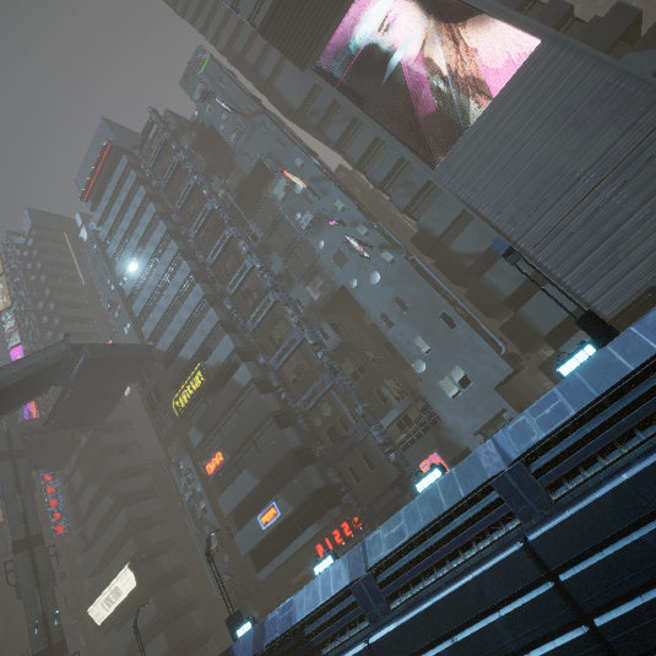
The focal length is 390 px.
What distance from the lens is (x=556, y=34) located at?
62.2ft

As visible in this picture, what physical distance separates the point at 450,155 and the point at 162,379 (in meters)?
33.3

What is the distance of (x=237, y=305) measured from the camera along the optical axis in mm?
32968

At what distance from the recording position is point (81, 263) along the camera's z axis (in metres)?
62.2

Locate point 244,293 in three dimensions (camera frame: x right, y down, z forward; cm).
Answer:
(-731, -313, 3494)

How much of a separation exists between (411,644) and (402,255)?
788 inches

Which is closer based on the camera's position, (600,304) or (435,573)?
(435,573)

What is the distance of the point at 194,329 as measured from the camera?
3429 centimetres

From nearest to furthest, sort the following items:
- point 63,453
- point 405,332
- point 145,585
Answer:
point 405,332 < point 145,585 < point 63,453

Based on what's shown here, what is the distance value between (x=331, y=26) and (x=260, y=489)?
34.2 meters

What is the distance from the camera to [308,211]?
3020 cm

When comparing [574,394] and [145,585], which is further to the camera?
[145,585]

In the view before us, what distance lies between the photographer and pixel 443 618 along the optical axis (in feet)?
34.7

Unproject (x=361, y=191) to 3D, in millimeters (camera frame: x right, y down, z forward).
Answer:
(3701, -15027, 42277)

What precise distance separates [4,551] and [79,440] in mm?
33046

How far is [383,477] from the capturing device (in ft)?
84.9

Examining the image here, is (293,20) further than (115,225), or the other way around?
(115,225)

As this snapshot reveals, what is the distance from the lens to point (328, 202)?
96.8ft

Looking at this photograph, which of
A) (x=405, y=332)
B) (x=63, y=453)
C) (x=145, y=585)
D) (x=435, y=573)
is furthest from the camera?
(x=63, y=453)

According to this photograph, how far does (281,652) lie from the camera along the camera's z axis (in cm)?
1447

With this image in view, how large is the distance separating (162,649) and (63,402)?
79.3 feet

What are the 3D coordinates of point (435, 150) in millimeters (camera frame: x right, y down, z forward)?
(12391, -20400, 43447)

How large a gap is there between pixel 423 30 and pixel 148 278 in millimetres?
35455
